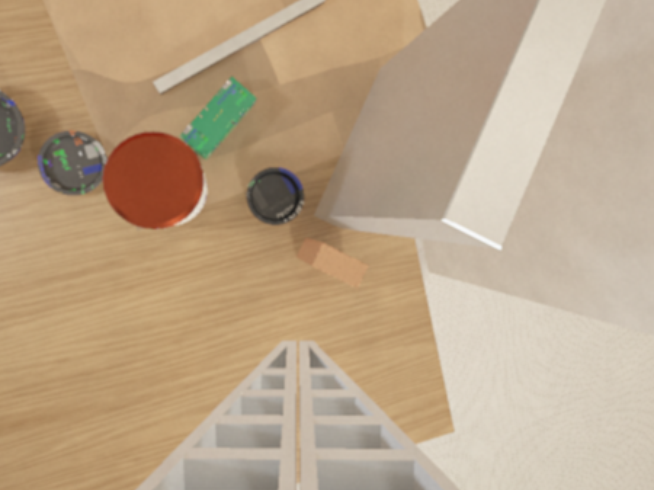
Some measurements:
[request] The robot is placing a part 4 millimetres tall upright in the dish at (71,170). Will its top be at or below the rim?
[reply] Yes
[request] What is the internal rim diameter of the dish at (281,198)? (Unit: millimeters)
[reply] 47 millimetres
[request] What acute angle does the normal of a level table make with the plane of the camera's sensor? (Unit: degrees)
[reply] 75 degrees
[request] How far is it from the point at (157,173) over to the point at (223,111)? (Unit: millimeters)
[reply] 125 millimetres
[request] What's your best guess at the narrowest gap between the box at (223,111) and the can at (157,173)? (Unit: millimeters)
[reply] 8 millimetres
